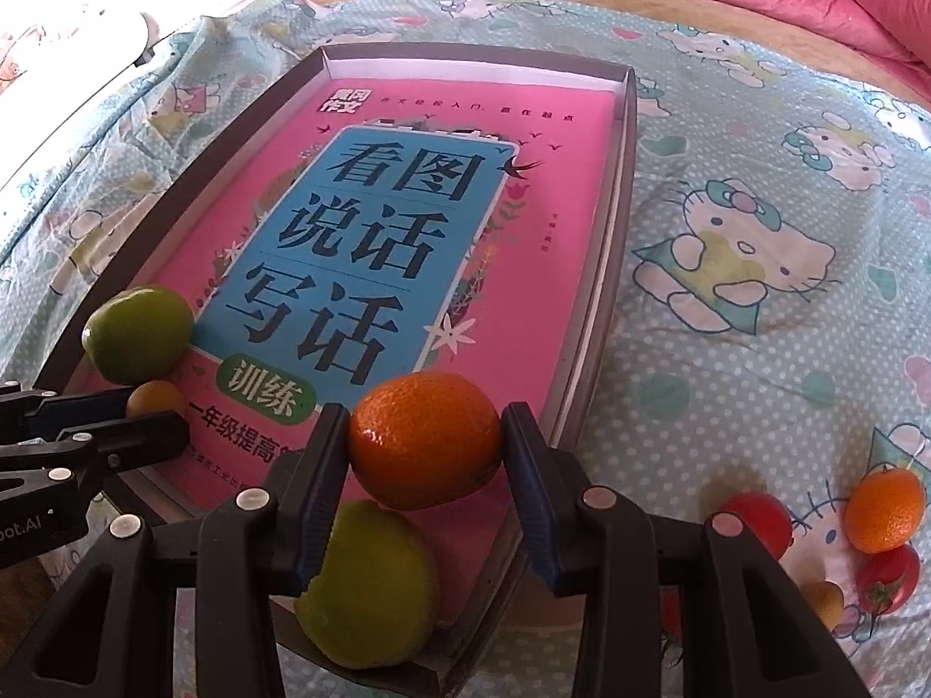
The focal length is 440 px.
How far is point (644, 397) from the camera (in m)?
0.145
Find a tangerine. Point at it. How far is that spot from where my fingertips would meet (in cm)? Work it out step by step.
Where the fingertips would meet: pixel (431, 422), depth ≈ 12.9 cm
Tangerine: pixel (424, 440), depth ≈ 10.1 cm
Forward = object depth − fingertip depth = 10.1 − 12.9 = -2.8 cm
Right of the fingertips ≈ -0.2 cm
Down from the fingertips ≈ -0.4 cm
Total distance = √(forward² + right² + down²) = √((-2.8)² + (-0.2)² + (-0.4)²) = 2.8 cm
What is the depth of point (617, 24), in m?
0.331
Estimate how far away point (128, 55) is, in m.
0.843
